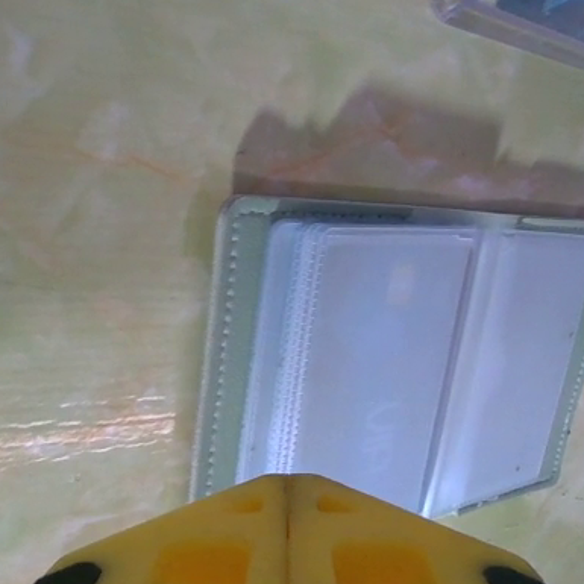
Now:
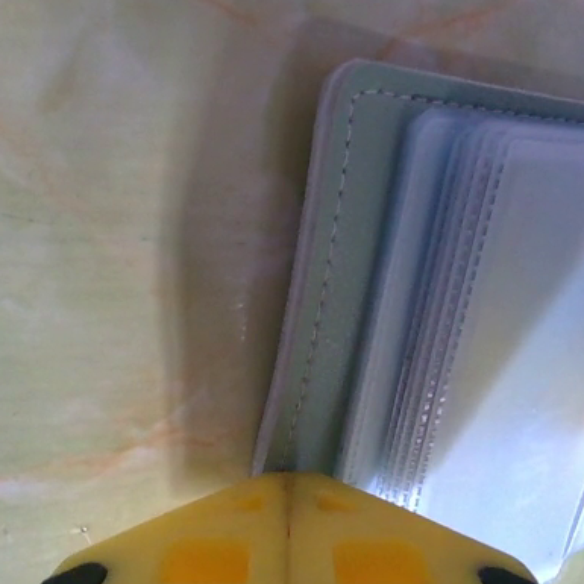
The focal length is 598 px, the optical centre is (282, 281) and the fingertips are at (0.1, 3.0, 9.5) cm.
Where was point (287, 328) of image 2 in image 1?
[203, 348]
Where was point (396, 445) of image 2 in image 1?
[277, 422]
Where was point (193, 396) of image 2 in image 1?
[146, 392]
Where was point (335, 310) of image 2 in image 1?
[234, 338]
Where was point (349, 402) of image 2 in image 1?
[247, 396]
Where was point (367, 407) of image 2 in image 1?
[258, 399]
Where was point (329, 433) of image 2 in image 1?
[234, 415]
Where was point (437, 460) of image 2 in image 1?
[306, 434]
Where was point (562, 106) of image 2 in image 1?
[374, 209]
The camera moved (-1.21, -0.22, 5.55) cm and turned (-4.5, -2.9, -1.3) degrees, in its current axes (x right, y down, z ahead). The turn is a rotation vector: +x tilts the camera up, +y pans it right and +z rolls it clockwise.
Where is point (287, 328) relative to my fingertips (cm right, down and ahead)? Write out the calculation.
Match in image 1: (203, 348)
Lens distortion: small
Without the rotation = (203, 348) rotated by (4.5, 2.9, 1.3) degrees = (233, 299)
Shift in x = 233 − 287 = -54 px
Pixels from centre = 233 − 282 = -49 px
Depth = (focal length × move right − pixels from centre × move ahead) ÷ shift = (598 × (-1.21) − (-49) × 5.55) ÷ (-54) = (-723.58 − (-271.95)) ÷ (-54) = -451.63 ÷ (-54) = 8.4 cm
Right of the camera = (x − centre x) × depth ÷ focal length = (287 − 282) × 8.4 ÷ 598 = 0.1 cm
Down from the camera = (y − centre y) × depth ÷ focal length = (328 − 281) × 8.4 ÷ 598 = 0.7 cm
Offset = (right, down, depth) − fingertips = (0.1, 0.7, 8.4) − (0.1, 3.0, 9.5) = (0.0, -2.3, -1.1) cm
Between the fingers? no
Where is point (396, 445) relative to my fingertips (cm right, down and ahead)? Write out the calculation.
Match in image 1: (277, 422)
Lens distortion: small
Without the rotation = (277, 422) rotated by (4.5, 2.9, 1.3) degrees = (305, 373)
Shift in x = 305 − 396 = -91 px
Pixels from centre = 305 − 282 = 23 px
Depth = (focal length × move right − pixels from centre × move ahead) ÷ shift = (598 × (-1.21) − 23 × 5.55) ÷ (-91) = (-723.58 − 127.65) ÷ (-91) = -851.23 ÷ (-91) = 9.4 cm
Right of the camera = (x − centre x) × depth ÷ focal length = (396 − 282) × 9.4 ÷ 598 = 1.8 cm
Down from the camera = (y − centre y) × depth ÷ focal length = (445 − 281) × 9.4 ÷ 598 = 2.6 cm
Offset = (right, down, depth) − fingertips = (1.8, 2.6, 9.4) − (0.1, 3.0, 9.5) = (1.7, -0.4, -0.1) cm
Between the fingers? yes
